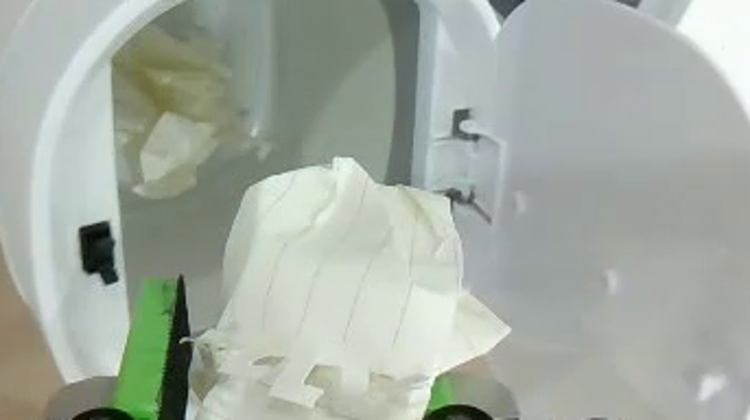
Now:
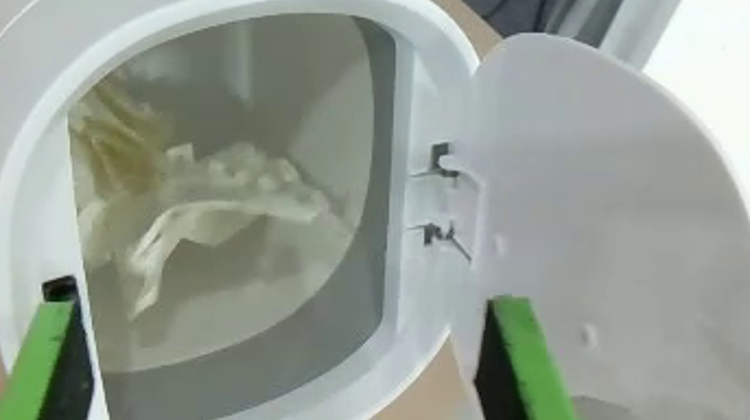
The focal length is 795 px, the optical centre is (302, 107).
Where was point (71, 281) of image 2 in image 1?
[106, 225]
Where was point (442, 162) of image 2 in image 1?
[464, 127]
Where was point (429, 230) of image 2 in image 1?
[450, 195]
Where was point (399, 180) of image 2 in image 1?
[420, 147]
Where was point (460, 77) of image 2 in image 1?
[482, 40]
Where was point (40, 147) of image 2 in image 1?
[81, 90]
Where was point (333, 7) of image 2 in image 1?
out of view
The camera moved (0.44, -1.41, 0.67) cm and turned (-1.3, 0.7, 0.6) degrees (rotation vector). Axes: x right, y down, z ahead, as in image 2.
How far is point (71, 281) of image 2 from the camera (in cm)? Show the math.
In image 1: (106, 225)
Lens distortion: too large to triangulate
Estimated depth ≈ 16.2 cm
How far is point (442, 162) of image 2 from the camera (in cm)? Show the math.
In image 1: (464, 127)
Lens distortion: small
Corrected for the turn = (464, 127) rotated by (1.3, -0.7, -0.6) degrees = (454, 107)
Disparity in y = 107 - 162 = -55 px
Pixels from centre = 107 - 107 = 0 px
Depth = (focal length × move down - pixels from centre × move ahead) / disparity = (795 × (-1.41) - 0 × 0.67) / (-55) = (-1120.95 - 0) / (-55) = -1120.95 / (-55) = 20.4 cm
